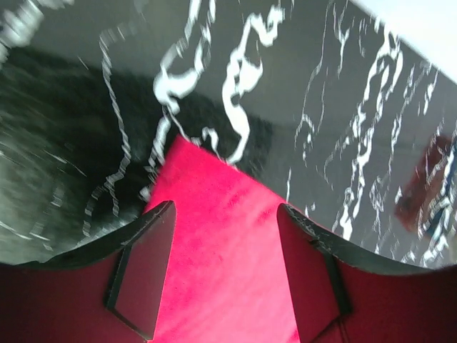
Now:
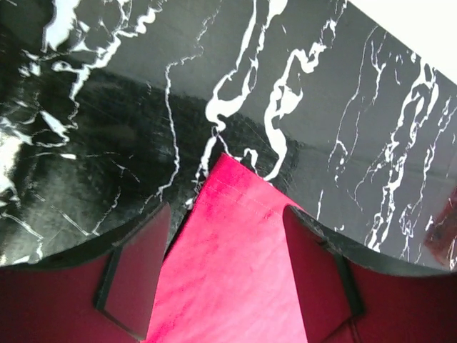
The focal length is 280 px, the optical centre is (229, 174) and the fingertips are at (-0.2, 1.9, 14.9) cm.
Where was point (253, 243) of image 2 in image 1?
[220, 230]
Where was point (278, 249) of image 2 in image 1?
[248, 235]
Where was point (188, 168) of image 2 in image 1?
[138, 154]
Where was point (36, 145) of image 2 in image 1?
out of view
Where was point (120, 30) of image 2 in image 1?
[43, 1]
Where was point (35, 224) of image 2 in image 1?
out of view
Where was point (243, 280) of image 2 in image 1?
[213, 270]
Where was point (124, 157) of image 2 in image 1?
[61, 147]
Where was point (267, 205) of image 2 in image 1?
[232, 190]
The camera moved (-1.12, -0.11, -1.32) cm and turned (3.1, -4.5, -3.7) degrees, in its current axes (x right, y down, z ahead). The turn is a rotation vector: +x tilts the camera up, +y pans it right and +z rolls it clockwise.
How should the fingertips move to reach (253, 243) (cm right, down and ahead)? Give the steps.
In image 1: (220, 230)
Lens distortion: small
Corrected for the turn = (220, 230) rotated by (-3.1, 4.5, 3.7) degrees = (238, 246)
Disparity in x = 238 - 253 = -15 px
Pixels from centre = 238 - 229 = 9 px
Depth = (focal length * move right - pixels from centre * move ahead) / disparity = (280 * (-1.12) - 9 * (-1.32)) / (-15) = (-313.6 - (-11.88)) / (-15) = -301.72 / (-15) = 20.1 cm
Right of the camera = (x - centre x) * depth / focal length = (253 - 229) * 20.1 / 280 = 1.7 cm
Down from the camera = (y - centre y) * depth / focal length = (243 - 174) * 20.1 / 280 = 5.0 cm
Offset = (right, down, depth) - fingertips = (1.7, 5.0, 20.1) - (-0.2, 1.9, 14.9) = (1.9, 3.1, 5.2) cm
Between the fingers? no
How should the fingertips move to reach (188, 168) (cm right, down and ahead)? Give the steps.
In image 1: (138, 154)
Lens distortion: small
Corrected for the turn = (138, 154) rotated by (-3.1, 4.5, 3.7) degrees = (163, 164)
Disparity in x = 163 - 188 = -25 px
Pixels from centre = 163 - 229 = -66 px
Depth = (focal length * move right - pixels from centre * move ahead) / disparity = (280 * (-1.12) - (-66) * (-1.32)) / (-25) = (-313.6 - 87.12) / (-25) = -400.72 / (-25) = 16.0 cm
Right of the camera = (x - centre x) * depth / focal length = (188 - 229) * 16.0 / 280 = -2.3 cm
Down from the camera = (y - centre y) * depth / focal length = (168 - 174) * 16.0 / 280 = -0.3 cm
Offset = (right, down, depth) - fingertips = (-2.3, -0.3, 16.0) - (-0.2, 1.9, 14.9) = (-2.1, -2.2, 1.1) cm
Between the fingers? no
